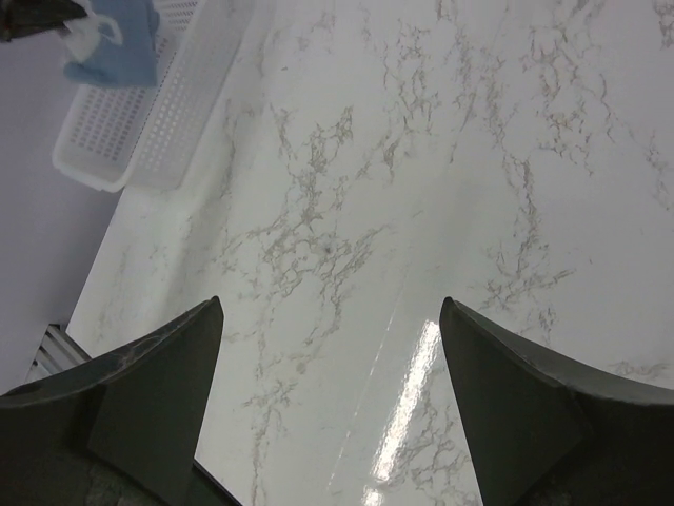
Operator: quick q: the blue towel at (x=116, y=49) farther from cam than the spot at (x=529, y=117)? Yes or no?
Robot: Yes.
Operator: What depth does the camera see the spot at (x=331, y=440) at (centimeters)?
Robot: The range from the camera to the spot at (x=331, y=440) is 42 cm.
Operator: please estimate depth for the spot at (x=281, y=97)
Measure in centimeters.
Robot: Relative to the camera, the spot at (x=281, y=97) sits at a depth of 58 cm.
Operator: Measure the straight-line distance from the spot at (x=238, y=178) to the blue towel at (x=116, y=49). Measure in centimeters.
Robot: The real-world distance between the spot at (x=238, y=178) and the blue towel at (x=116, y=49) is approximately 23 cm.
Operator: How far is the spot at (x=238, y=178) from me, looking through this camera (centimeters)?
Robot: In camera coordinates, the spot at (x=238, y=178) has a depth of 59 cm.
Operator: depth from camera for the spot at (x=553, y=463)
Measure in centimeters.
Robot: Looking through the camera, the spot at (x=553, y=463) is about 7 cm away.
